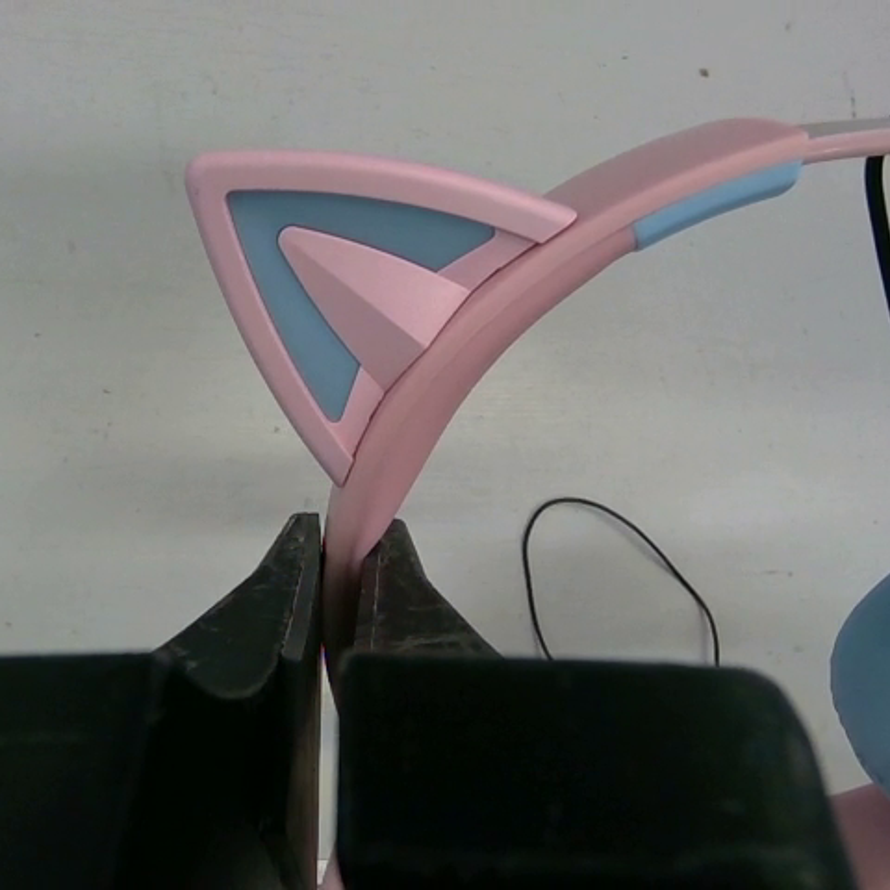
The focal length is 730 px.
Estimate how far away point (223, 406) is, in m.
0.411
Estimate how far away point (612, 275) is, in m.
0.453
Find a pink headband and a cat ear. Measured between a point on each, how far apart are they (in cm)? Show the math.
Pink headband: pixel (542, 241), depth ~ 9.7 cm
Cat ear: pixel (356, 297), depth ~ 10.2 cm
Gap across the image ~ 2.6 cm
Depth gap = 10.2 - 9.7 = 0.5 cm
Distance = sqrt(gap across the image**2 + depth gap**2) = sqrt(2.6**2 + 0.5**2) = 2.6 cm
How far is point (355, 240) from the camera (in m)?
0.100
